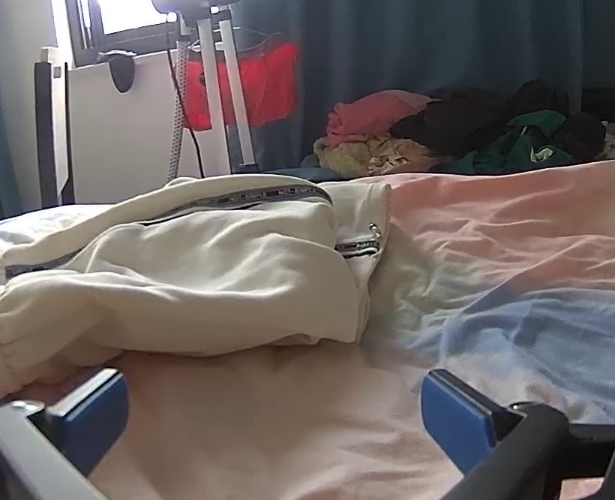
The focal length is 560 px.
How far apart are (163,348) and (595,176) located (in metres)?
0.585

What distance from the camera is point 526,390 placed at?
0.367 meters

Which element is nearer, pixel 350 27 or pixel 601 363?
pixel 601 363

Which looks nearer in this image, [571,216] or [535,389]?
[535,389]

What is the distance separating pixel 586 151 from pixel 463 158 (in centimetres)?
35.5

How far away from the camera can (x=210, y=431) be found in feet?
1.143

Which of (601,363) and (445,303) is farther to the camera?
(445,303)

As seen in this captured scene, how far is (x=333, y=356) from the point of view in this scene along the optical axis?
0.431 meters

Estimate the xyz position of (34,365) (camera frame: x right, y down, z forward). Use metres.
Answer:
(-0.198, 0.084, 0.367)

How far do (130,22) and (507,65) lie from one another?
132.5 centimetres

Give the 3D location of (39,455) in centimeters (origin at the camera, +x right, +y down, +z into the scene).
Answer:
(-4.0, 3.1, 7.3)

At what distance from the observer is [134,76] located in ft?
6.079

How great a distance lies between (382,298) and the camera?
50.6cm

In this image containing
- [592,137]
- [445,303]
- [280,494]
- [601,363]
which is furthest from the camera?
[592,137]

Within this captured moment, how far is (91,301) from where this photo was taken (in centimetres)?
37.6

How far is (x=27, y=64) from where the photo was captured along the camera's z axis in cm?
183.9

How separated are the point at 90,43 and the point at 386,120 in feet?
3.723

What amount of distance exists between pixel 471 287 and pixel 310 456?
260 millimetres

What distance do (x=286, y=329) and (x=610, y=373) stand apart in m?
0.254

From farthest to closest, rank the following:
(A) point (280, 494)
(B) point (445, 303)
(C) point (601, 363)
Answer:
(B) point (445, 303) > (C) point (601, 363) > (A) point (280, 494)

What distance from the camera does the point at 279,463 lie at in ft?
1.057

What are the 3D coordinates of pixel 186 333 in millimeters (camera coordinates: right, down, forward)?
(-89, 61, 400)

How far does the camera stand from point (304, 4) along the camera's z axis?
1.646m
